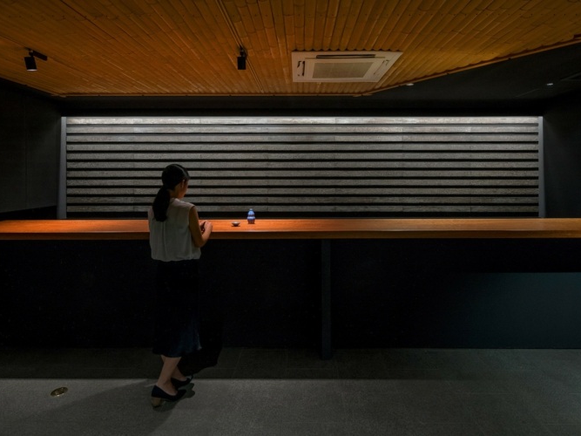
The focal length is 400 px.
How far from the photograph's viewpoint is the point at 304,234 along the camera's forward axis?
3107 millimetres

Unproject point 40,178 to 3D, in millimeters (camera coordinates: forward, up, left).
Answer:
(5931, 572, 3599)

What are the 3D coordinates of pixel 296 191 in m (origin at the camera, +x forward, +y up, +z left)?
(6.68, 0.44, -0.11)

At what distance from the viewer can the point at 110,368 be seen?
3229 mm

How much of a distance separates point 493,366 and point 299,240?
6.09 ft

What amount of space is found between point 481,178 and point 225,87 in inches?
173

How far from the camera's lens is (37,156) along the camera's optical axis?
19.1 ft

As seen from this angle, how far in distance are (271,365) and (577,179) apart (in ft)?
16.2

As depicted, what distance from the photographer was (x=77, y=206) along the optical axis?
22.1 feet

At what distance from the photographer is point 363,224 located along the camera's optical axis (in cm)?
347

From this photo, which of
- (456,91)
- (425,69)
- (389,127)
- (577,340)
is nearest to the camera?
(577,340)

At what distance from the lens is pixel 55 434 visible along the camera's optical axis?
2405 mm

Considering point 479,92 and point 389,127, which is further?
point 389,127

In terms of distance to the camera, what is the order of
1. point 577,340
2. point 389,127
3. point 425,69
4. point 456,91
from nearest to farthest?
point 577,340
point 425,69
point 456,91
point 389,127

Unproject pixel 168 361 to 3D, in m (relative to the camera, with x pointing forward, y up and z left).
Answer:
(2.75, -0.97, 0.82)

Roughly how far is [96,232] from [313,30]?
2257 mm

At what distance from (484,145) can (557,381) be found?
14.8 feet

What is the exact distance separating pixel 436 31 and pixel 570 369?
2.82m

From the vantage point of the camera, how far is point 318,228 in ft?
10.8

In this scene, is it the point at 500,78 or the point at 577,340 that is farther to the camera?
the point at 500,78

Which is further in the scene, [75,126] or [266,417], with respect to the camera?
[75,126]

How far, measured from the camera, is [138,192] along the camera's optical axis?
22.2 feet

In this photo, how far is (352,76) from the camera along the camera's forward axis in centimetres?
418
